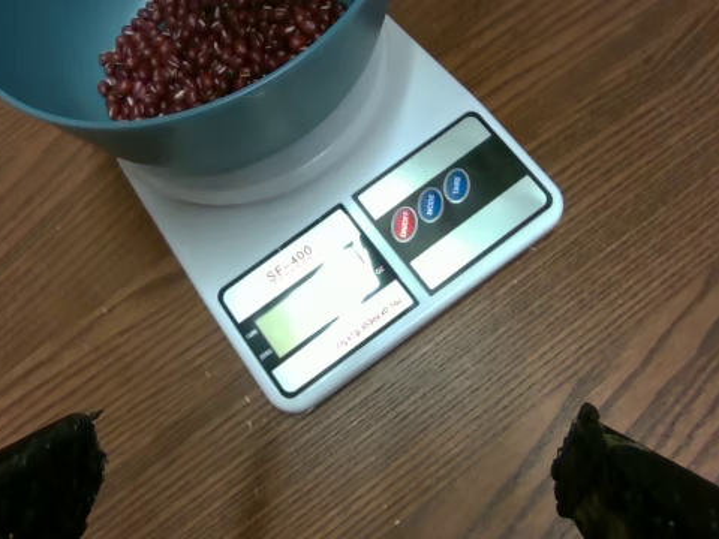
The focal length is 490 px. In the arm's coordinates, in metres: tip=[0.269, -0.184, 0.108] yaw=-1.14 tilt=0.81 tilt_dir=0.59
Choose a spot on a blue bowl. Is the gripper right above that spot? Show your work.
Blue bowl: at (32, 42)
Spot straight below the gripper: (380, 444)
Offset right in the image ≈ -0.134 m
Offset up in the image ≈ 0.154 m
Image right, in the arm's axes = (cos(yaw), sin(yaw)) = (cos(-1.14), sin(-1.14)) = (0.418, -0.909)
Image up, in the arm's axes = (-sin(yaw), cos(yaw)) = (0.909, 0.418)
Move = offset right × image right + offset up × image up = -0.134 × (0.418, -0.909) + 0.154 × (0.909, 0.418) = (0.084, 0.186) m
New position = tip + move = (0.269, -0.184) + (0.084, 0.186) = (0.353, 0.002) m
Distance to move = √(0.084² + 0.186²) = 0.204 m
Lined up (within 0.02 m)? 0.204 ≥ 0.02, so no
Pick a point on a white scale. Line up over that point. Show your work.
White scale: at (334, 240)
Spot straight below the gripper: (380, 444)
Offset right in the image ≈ -0.016 m
Offset up in the image ≈ 0.082 m
Image right, in the arm's axes = (cos(yaw), sin(yaw)) = (cos(-1.14), sin(-1.14)) = (0.418, -0.909)
Image up, in the arm's axes = (-sin(yaw), cos(yaw)) = (0.909, 0.418)
Move = offset right × image right + offset up × image up = -0.016 × (0.418, -0.909) + 0.082 × (0.909, 0.418) = (0.068, 0.049) m
New position = tip + move = (0.269, -0.184) + (0.068, 0.049) = (0.337, -0.135) m
Distance to move = √(0.068² + 0.049²) = 0.084 m
Lined up before moving (within 0.02 m)? 0.084 ≥ 0.02, so no
